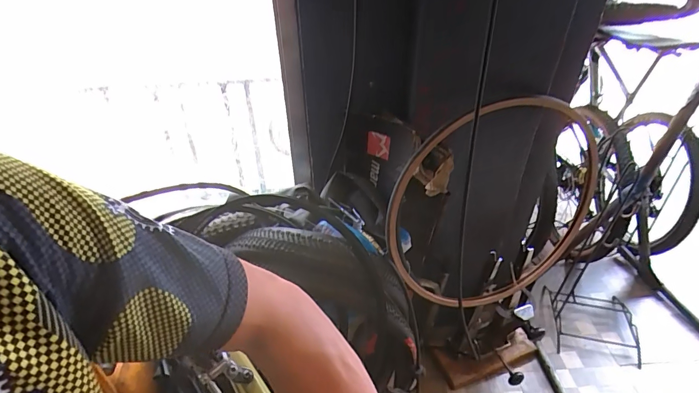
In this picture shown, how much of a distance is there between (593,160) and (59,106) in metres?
1.654

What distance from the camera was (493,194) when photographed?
4.199 ft

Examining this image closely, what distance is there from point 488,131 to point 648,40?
978 mm

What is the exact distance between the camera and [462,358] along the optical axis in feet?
4.436

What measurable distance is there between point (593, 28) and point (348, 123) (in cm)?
65.3

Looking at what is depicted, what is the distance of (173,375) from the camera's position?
109.2 centimetres

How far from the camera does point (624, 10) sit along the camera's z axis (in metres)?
1.592

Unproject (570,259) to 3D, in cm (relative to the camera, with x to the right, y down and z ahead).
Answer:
(95.4, 27.2, 168.0)

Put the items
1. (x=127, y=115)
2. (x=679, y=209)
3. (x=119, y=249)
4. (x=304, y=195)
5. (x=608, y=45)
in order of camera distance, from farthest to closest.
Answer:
(x=608, y=45)
(x=679, y=209)
(x=127, y=115)
(x=304, y=195)
(x=119, y=249)

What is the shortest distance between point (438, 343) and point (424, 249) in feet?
1.429

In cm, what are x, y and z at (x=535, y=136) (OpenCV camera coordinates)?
(51.7, -16.7, 108.0)

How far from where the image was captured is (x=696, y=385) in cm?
132.5

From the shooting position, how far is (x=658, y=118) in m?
1.692

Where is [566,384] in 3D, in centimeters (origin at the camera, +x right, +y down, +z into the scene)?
(74.7, 65.0, 134.2)

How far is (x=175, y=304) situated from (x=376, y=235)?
80.8cm

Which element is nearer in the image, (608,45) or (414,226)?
(414,226)

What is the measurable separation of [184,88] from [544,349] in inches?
59.22

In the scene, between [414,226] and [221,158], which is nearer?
[414,226]

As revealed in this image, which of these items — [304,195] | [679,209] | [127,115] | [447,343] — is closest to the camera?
[304,195]

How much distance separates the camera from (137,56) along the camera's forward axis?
1.134 m

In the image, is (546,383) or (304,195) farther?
(546,383)

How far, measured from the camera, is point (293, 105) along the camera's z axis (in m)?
1.108

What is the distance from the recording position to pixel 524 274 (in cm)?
122.0
